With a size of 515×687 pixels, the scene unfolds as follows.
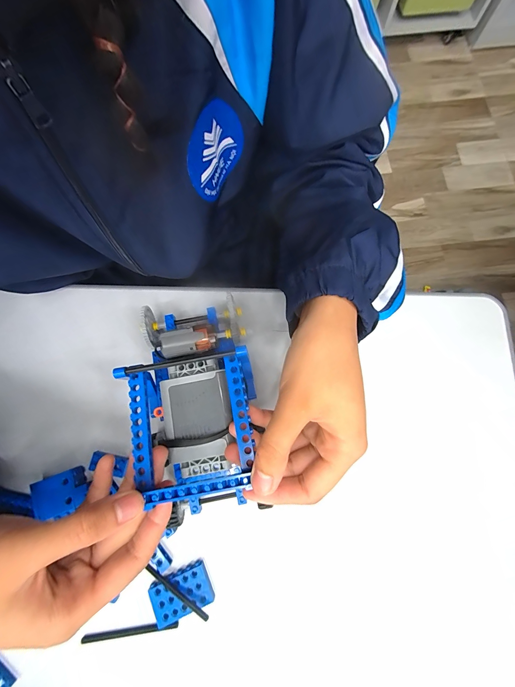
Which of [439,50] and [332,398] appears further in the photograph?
[439,50]

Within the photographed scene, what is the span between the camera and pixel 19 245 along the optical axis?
0.214m

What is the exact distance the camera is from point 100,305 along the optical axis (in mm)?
295

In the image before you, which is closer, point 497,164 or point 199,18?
point 199,18

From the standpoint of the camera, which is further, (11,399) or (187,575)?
(11,399)

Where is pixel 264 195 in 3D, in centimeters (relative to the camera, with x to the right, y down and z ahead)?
(0.7, -15.3, 29.7)

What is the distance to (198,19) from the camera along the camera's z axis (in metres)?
0.170

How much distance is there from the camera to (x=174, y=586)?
237 millimetres

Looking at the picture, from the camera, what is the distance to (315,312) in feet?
0.613

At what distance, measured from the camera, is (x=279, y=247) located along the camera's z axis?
285 millimetres

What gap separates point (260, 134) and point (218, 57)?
0.241 feet

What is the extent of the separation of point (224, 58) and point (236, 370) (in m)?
0.214

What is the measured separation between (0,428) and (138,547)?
20.3cm

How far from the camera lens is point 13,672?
23.2cm

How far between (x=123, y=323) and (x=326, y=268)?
0.210m

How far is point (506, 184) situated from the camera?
3.306 ft

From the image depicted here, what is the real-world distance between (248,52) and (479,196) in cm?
115.3

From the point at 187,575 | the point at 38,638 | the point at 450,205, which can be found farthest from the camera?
the point at 450,205

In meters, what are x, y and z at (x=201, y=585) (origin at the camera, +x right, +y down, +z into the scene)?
(-0.047, 0.202, 0.241)

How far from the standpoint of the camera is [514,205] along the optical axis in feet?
3.209

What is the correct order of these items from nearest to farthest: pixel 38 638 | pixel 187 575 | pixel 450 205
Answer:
pixel 38 638 → pixel 187 575 → pixel 450 205

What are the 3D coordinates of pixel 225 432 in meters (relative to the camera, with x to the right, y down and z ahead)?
(-0.025, 0.068, 0.221)

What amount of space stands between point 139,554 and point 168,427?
80mm
